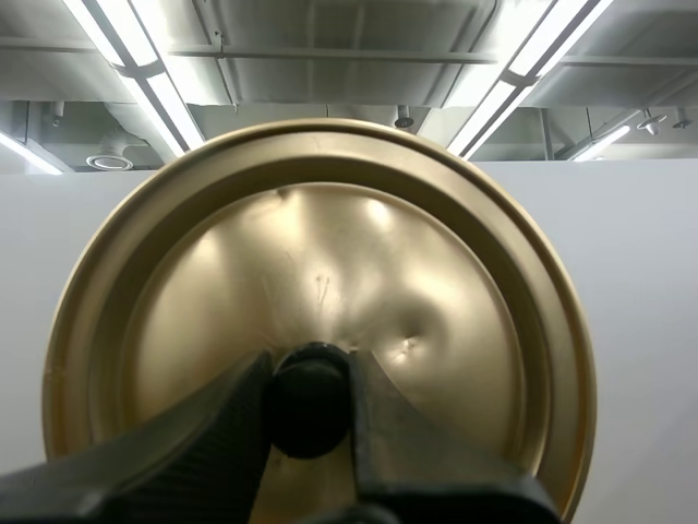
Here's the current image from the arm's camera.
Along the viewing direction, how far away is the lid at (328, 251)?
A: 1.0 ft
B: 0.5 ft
B
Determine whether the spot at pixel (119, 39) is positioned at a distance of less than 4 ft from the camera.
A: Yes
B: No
B
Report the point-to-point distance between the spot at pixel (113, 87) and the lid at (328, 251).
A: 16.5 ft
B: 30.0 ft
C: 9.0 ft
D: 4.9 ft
C
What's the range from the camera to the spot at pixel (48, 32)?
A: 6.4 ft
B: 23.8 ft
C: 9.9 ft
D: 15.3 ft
A
